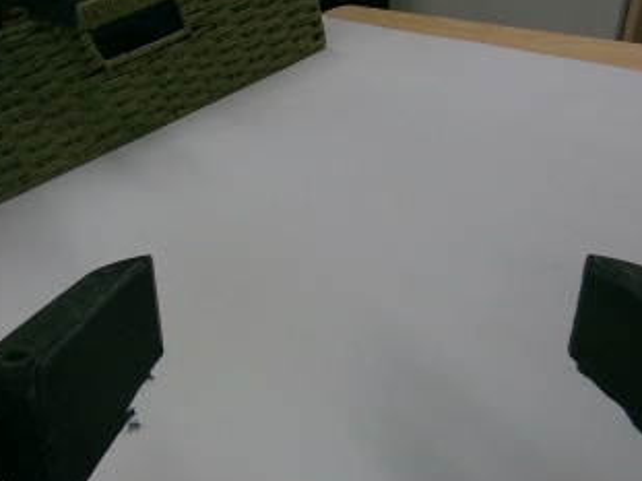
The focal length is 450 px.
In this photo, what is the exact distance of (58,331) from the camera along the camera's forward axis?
6.6 cm

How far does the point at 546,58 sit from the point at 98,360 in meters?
0.425

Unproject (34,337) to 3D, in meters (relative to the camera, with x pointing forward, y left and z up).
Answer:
(0.065, 0.042, -0.014)

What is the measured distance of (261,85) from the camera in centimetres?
46.8

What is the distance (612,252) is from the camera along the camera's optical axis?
21.7 cm

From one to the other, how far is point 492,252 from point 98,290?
0.661 ft

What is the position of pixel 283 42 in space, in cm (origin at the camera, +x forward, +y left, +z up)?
(47.7, 3.9, 21.1)

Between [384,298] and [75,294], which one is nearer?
[75,294]

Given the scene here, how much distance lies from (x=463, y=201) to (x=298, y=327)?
125mm

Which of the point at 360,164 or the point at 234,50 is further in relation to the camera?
the point at 234,50

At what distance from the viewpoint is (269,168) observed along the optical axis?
34.3cm

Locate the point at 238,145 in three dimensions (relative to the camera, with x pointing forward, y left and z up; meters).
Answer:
(0.380, 0.070, 0.080)

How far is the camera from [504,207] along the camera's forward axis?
0.842 feet

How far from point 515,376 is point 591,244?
3.48 inches

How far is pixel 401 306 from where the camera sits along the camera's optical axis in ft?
0.721

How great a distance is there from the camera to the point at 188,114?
1.484ft

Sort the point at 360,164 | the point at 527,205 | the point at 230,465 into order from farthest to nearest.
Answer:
the point at 360,164 → the point at 527,205 → the point at 230,465

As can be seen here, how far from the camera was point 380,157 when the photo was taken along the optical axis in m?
0.320

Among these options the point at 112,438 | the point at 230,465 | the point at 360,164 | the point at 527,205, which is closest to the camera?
the point at 112,438

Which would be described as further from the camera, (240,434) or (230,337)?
(230,337)

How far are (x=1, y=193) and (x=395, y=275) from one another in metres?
0.356

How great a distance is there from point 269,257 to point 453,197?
0.382 feet

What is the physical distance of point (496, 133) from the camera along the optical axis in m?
0.314
